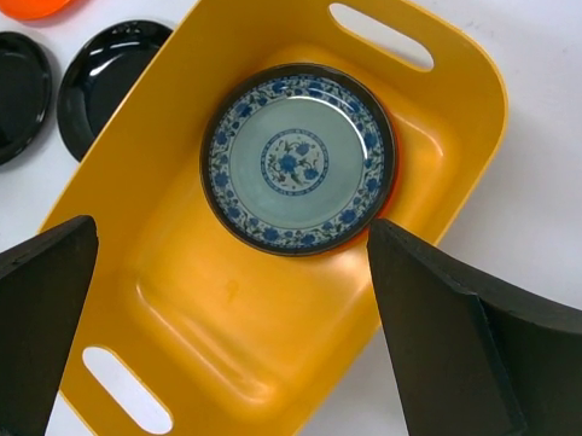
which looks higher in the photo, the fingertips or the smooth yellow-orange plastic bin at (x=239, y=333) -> In the photo, the fingertips appear higher than the smooth yellow-orange plastic bin at (x=239, y=333).
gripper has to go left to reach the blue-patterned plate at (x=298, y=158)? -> no
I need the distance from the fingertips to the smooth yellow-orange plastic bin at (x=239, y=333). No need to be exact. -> approx 0.26 m
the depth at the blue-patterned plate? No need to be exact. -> About 0.37 m from the camera.
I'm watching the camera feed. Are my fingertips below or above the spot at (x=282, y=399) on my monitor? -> The fingertips appear above the spot at (x=282, y=399) in the picture.
